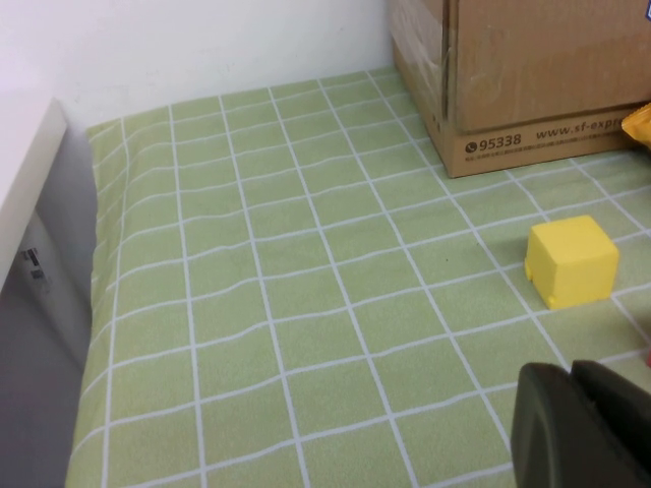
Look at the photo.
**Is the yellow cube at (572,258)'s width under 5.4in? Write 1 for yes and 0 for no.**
1

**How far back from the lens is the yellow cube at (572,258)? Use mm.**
Roughly 345mm

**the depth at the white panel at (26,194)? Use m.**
Roughly 0.524m

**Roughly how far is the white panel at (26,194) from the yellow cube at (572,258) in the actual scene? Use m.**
Roughly 0.432m

